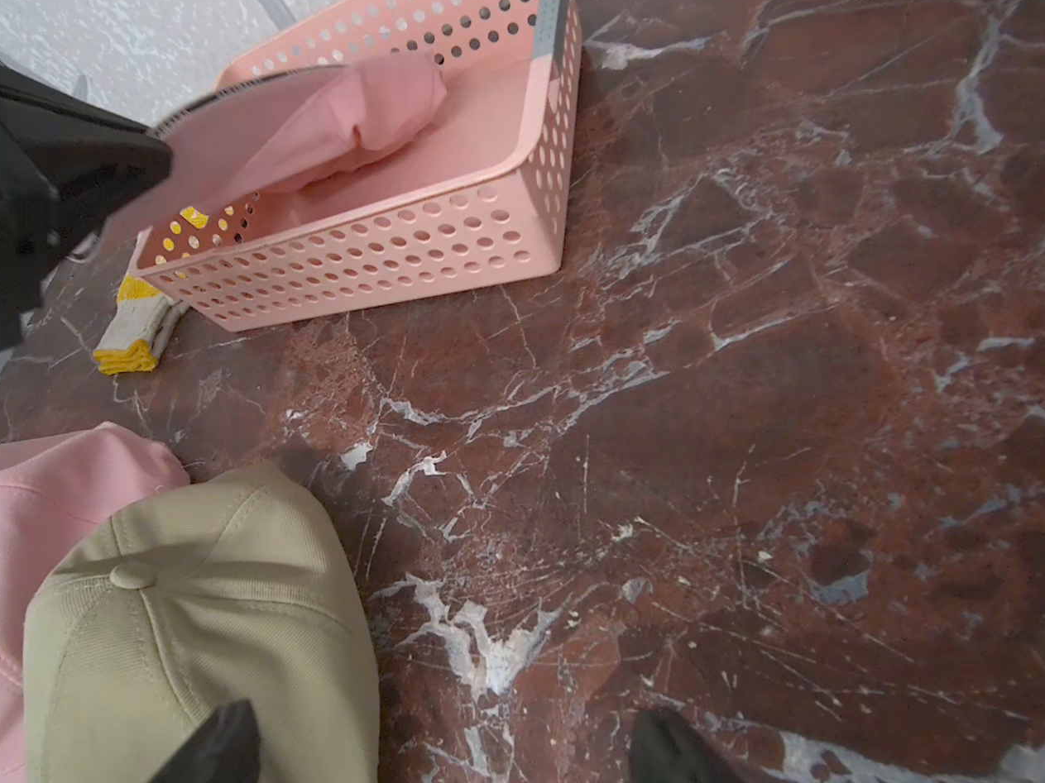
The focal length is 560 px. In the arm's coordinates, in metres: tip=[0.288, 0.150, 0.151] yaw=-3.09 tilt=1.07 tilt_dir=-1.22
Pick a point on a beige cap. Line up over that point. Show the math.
Beige cap: at (197, 641)
Spot straight below the gripper: (630, 748)
Offset right in the picture ≈ -0.134 m
Offset up in the picture ≈ 0.031 m
Picture right, in the arm's axes = (cos(yaw), sin(yaw)) = (cos(-3.09), sin(-3.09)) = (-0.999, -0.052)
Picture up, in the arm's axes = (-sin(yaw), cos(yaw)) = (0.052, -0.999)
Move = offset right × picture right + offset up × picture up = -0.134 × (-0.999, -0.052) + 0.031 × (0.052, -0.999) = (0.135, -0.024) m
Goal = tip + move = (0.288, 0.150) + (0.135, -0.024) = (0.423, 0.126) m
Length of the move = √(0.135² + (-0.024)²) = 0.137 m
Lined up already (within 0.02 m)? 0.137 ≥ 0.02, so no
